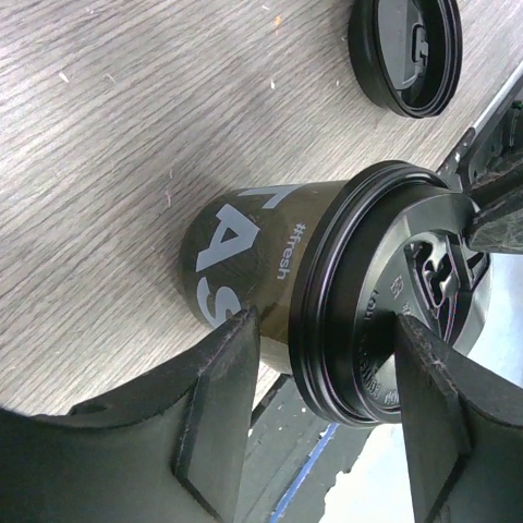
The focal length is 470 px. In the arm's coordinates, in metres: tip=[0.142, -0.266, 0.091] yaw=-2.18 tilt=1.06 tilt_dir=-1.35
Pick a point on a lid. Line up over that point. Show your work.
Lid: pixel (404, 32)
Going straight down, the gripper lands at: (211, 293)
Gap right in the picture: about 0.148 m
Gap up in the picture: about 0.132 m
Picture right, in the arm's axes = (cos(yaw), sin(yaw)) = (cos(-2.18), sin(-2.18)) = (-0.572, -0.820)
Picture up, in the arm's axes = (-sin(yaw), cos(yaw)) = (0.820, -0.572)
Move = gap right * picture right + gap up * picture up = 0.148 * (-0.572, -0.820) + 0.132 * (0.820, -0.572) = (0.024, -0.197) m
New position = tip + move = (0.142, -0.266) + (0.024, -0.197) = (0.166, -0.463) m
Distance to move = sqrt(0.024^2 + (-0.197)^2) = 0.198 m
Lined up before the move (within 0.02 m)? 0.198 >= 0.02, so no
